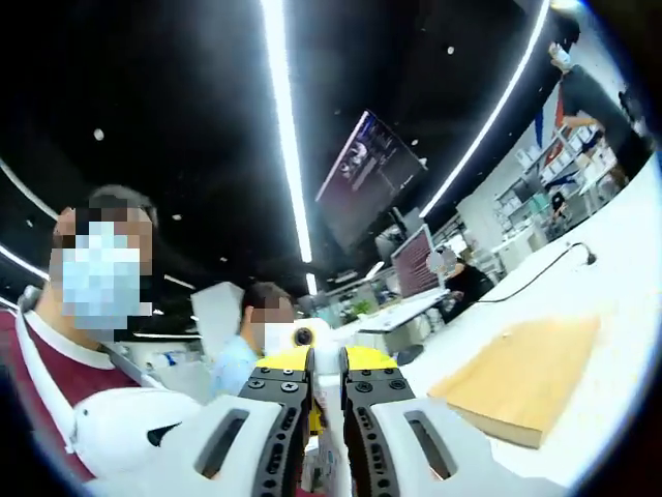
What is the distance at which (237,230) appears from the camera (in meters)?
3.21

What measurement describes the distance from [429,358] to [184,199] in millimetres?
2870

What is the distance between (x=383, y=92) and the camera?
2.01 m

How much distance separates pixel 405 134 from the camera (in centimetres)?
268.5

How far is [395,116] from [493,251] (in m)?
2.62

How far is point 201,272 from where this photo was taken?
3808mm

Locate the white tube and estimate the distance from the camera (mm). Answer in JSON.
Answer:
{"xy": [327, 385], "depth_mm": 99}

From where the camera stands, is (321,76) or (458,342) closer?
(458,342)

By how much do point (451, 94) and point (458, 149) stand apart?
1.35m

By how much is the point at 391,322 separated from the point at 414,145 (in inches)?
123.89

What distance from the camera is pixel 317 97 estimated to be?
189.7 cm

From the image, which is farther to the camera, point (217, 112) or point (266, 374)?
point (217, 112)

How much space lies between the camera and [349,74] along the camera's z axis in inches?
67.73

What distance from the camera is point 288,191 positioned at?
9.526 feet

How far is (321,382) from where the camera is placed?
9.9 cm

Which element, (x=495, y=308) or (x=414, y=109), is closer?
(x=495, y=308)

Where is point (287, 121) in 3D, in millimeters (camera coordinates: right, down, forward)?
(-366, -1127, 1690)

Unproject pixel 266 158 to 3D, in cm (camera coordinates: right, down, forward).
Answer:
(-71.1, -102.8, 229.9)
